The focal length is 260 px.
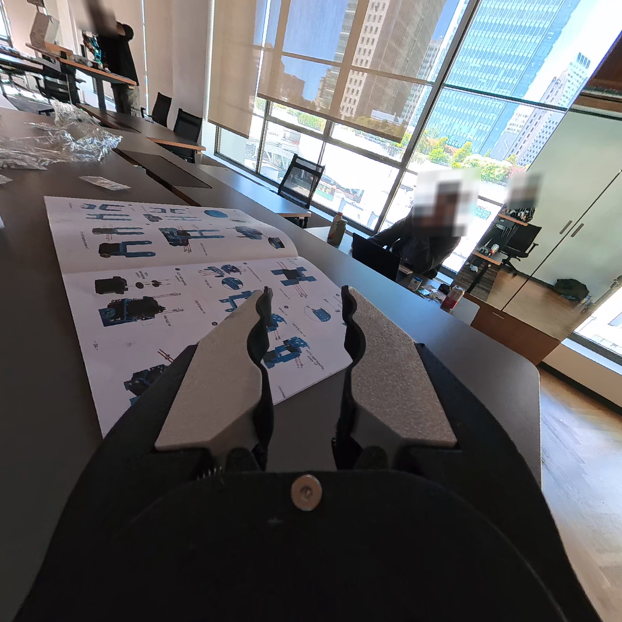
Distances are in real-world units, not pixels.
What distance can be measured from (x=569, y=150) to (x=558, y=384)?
77.89 inches

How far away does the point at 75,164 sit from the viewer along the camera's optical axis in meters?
0.472

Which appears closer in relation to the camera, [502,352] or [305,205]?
[502,352]

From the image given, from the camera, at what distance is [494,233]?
2.256 metres

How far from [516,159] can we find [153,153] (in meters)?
3.178

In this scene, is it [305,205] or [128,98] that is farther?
[128,98]

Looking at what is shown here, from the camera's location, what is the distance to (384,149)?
10.474 feet

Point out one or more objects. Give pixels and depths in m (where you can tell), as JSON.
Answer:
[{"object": "bottle", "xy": [336, 227], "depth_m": 1.752}, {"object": "open booklet", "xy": [161, 269], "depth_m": 0.285}, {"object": "laptop", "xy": [375, 260]}]

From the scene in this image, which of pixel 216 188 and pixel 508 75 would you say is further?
pixel 508 75

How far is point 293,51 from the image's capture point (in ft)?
11.425

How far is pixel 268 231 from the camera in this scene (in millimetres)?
428

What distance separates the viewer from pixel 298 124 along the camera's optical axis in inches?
149.74

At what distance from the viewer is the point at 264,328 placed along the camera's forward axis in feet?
0.361

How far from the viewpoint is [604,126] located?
1.713 m

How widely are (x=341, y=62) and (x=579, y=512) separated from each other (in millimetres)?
4605

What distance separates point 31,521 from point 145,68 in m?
7.100

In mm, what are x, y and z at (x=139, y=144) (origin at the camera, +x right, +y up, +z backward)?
(-496, 481, -753)

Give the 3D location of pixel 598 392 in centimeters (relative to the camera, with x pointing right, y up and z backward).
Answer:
(259.0, -73.0, -234.8)
